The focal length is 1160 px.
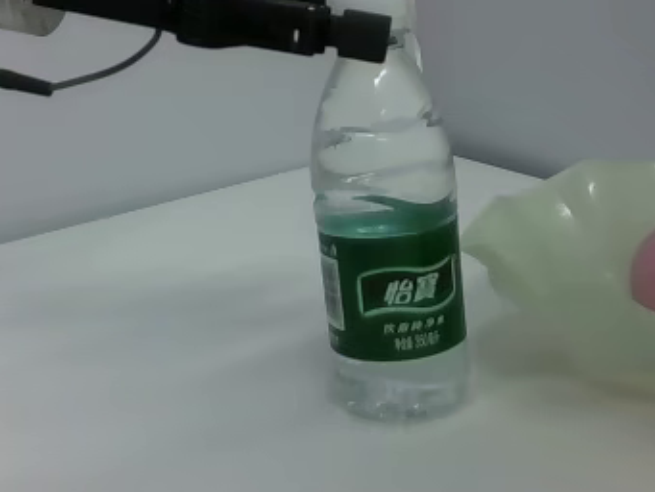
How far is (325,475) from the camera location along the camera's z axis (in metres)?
0.459

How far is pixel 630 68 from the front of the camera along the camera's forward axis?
0.721 meters

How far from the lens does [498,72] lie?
85.9 centimetres

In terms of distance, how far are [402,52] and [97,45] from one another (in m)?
0.456

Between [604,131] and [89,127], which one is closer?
[604,131]

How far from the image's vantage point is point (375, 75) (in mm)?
455

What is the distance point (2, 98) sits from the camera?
2.784 ft

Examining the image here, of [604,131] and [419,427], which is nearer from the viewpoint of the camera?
[419,427]

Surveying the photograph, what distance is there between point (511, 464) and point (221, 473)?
4.59 inches

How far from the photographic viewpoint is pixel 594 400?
1.614 feet

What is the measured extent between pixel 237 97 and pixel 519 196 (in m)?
0.378

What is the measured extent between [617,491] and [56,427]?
256 mm

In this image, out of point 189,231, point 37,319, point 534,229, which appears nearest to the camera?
point 534,229

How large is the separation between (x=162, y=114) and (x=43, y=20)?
1.377 feet

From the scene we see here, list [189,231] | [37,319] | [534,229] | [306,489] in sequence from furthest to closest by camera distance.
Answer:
[189,231] > [37,319] > [534,229] > [306,489]

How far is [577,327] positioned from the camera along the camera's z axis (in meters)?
0.498

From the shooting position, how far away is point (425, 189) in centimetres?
46.2

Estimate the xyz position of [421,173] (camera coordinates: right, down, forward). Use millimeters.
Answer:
(37, -29, 460)

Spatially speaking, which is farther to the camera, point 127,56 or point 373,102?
point 127,56

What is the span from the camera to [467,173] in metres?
0.861

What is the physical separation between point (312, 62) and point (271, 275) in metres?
0.285

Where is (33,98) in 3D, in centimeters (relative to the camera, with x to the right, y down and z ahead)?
(-21.7, -10.8, 85.7)

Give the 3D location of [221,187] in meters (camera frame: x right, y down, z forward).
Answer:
(-0.085, -0.047, 0.930)
